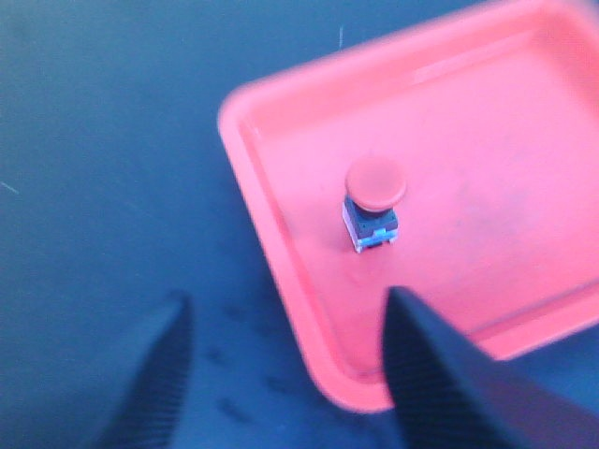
Distance of the point at (88, 239) from the lens? Answer: 38.6 cm
Distance of the point at (533, 412) from the lens? Answer: 6.7 cm
Distance of the point at (243, 255) from the lens? Answer: 36.6 cm
Distance of the point at (101, 161) from the lens? Answer: 42.7 cm
Distance of the point at (405, 352) from the lens? Answer: 8.6 cm
Distance of the point at (36, 220) from the lens? Answer: 40.0 cm
I'm wondering how far the point at (355, 152) is from the point at (36, 220). Answer: 28.1 cm
